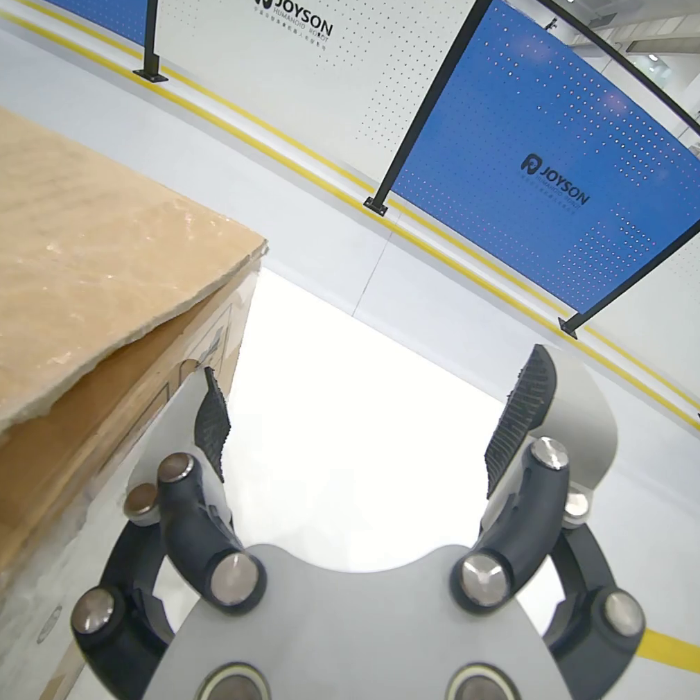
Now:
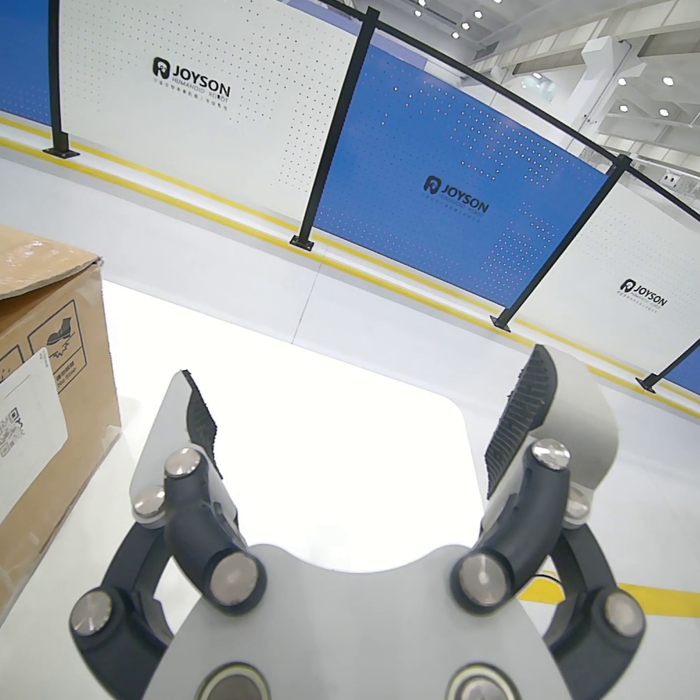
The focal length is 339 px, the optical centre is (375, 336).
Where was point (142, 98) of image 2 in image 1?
[239, 27]
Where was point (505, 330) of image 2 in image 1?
[571, 336]
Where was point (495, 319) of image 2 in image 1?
[563, 322]
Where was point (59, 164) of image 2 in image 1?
[148, 88]
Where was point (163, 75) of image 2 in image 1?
[265, 5]
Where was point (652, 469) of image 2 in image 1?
[697, 514]
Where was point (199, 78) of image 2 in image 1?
[302, 12]
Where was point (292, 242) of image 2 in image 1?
[366, 203]
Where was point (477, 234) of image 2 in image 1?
[564, 228]
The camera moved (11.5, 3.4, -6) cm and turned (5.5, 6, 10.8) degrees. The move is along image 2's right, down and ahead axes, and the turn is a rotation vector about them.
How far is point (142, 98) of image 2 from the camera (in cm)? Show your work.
Match in image 1: (239, 27)
Lens distortion: too large to triangulate
Depth ≈ 163.1 cm
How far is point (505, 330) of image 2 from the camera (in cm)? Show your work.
Match in image 1: (571, 336)
Lens distortion: small
With the camera's turn undone = (571, 336) rotated by (-5.5, -6, -10.8) degrees = (526, 336)
Shift in x = 526 − 505 = 21 px
Pixels from centre = 526 − 375 = 151 px
Depth = (focal length × move right − pixels from centre × move ahead) ÷ shift = (339 × 11.5 − 151 × (-6)) ÷ 21 = (3898.5 − (-906)) ÷ 21 = 4804.5 ÷ 21 = 228.8 cm
